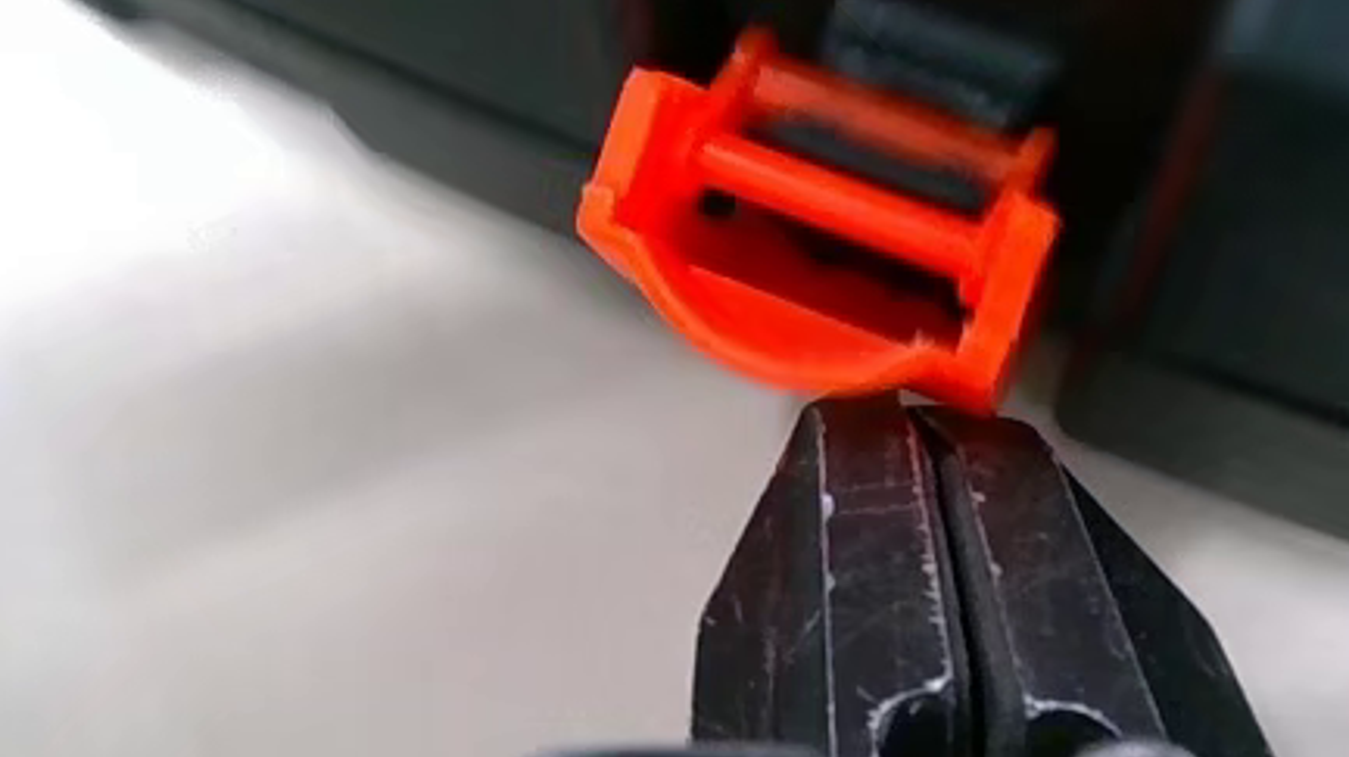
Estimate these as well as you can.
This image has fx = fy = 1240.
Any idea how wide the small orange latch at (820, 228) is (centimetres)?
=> 1.9
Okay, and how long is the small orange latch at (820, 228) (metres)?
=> 0.028
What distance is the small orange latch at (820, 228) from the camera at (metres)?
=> 0.083
